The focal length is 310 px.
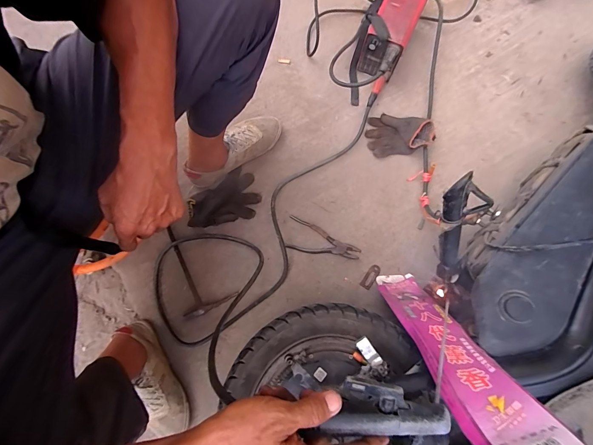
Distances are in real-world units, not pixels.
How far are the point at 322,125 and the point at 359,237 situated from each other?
1.049ft

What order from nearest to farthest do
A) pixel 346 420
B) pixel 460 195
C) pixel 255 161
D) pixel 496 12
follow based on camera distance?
pixel 346 420 < pixel 460 195 < pixel 255 161 < pixel 496 12

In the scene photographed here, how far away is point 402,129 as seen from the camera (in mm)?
812

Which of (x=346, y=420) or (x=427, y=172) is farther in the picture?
(x=427, y=172)

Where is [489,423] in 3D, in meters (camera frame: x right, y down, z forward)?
(0.201, 0.209, 0.320)

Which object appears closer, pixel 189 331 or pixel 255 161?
pixel 189 331

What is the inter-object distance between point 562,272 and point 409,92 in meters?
0.585

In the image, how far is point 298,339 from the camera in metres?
0.526

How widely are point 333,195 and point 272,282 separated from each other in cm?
27.1

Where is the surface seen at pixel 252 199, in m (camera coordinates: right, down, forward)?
(-0.112, -0.059, 0.784)

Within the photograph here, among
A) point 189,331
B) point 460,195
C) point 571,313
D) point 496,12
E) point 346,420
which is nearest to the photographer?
point 346,420

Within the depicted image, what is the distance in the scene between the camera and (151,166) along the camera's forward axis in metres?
0.359

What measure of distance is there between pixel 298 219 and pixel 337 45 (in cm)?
53.8

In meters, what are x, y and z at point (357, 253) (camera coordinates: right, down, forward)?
(0.151, 0.076, 0.756)

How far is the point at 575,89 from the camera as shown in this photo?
838 mm

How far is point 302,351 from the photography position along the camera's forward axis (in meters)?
0.524

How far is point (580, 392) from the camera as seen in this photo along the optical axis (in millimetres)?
387

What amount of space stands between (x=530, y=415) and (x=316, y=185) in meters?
0.602

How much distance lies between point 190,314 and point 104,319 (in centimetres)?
21.8

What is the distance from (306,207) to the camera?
788 millimetres

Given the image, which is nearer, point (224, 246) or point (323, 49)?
point (224, 246)

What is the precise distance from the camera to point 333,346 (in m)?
0.526

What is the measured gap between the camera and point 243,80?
0.496 meters
